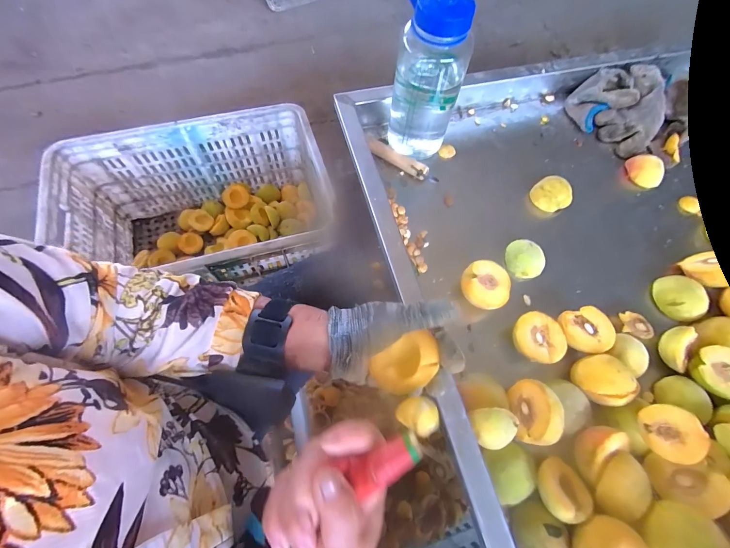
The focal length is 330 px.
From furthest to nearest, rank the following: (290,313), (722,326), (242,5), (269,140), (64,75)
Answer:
(242,5) → (64,75) → (269,140) → (722,326) → (290,313)

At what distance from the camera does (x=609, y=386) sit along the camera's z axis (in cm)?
36.1

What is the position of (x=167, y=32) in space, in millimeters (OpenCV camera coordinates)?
(-773, -946, 1278)

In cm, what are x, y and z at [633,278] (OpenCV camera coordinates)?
(39.4, 0.6, 47.7)

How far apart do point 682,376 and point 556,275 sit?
18.4 centimetres

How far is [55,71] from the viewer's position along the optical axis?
111.4 centimetres

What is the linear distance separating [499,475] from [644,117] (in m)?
0.626

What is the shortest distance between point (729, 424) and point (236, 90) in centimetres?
148.6

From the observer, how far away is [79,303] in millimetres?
230

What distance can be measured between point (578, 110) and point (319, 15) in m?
1.203

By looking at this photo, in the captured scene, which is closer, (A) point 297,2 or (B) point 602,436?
(B) point 602,436

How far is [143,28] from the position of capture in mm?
1306

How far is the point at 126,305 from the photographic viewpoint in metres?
0.256

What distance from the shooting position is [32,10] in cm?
128.5

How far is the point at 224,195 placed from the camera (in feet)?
2.767

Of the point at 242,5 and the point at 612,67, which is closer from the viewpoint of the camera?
the point at 612,67

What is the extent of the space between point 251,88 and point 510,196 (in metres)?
1.104

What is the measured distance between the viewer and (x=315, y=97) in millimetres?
1209

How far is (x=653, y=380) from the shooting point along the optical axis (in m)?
0.414

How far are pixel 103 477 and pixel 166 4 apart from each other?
69.59 inches

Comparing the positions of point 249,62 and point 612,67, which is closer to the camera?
point 612,67

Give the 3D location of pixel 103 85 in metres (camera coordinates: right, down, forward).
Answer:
(-0.890, -0.642, 1.110)

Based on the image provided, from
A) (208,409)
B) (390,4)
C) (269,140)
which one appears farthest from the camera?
(390,4)
